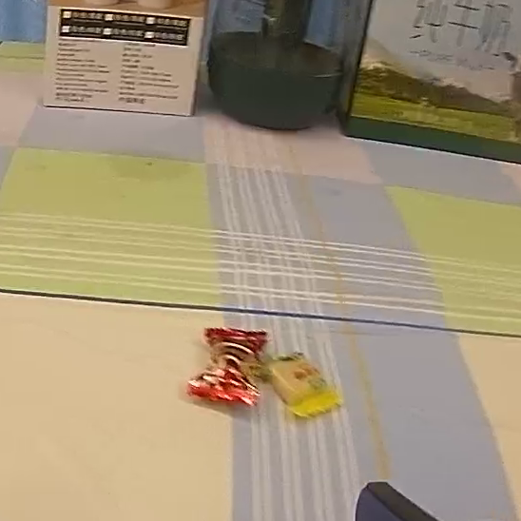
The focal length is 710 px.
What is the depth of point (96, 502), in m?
0.302
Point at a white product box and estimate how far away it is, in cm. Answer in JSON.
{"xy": [127, 3], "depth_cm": 54.3}
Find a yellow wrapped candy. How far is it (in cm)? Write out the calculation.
Pixel: (299, 386)
Endpoints: (280, 354), (321, 414)
Size in the image = √((321 − 280)² + (414 − 354)²) = 73 px
True size ≈ 3.9 cm
Depth = focal length × true size ÷ size in the image = 710 × 3.9 ÷ 73 = 37.9 cm
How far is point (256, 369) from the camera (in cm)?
36.6
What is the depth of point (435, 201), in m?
0.541
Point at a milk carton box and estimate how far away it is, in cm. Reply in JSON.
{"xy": [488, 47], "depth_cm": 55.9}
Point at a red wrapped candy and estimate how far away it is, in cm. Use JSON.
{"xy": [227, 368], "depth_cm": 35.2}
